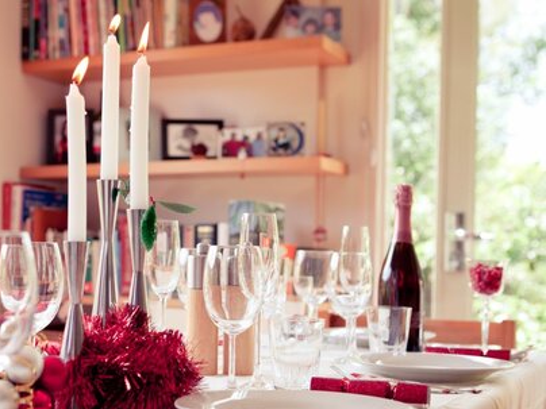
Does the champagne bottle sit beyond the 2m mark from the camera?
Yes.
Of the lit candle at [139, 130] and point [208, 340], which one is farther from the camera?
point [208, 340]
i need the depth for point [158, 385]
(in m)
1.67
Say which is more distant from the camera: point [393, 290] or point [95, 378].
point [393, 290]
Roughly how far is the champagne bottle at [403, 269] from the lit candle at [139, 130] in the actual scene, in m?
0.80
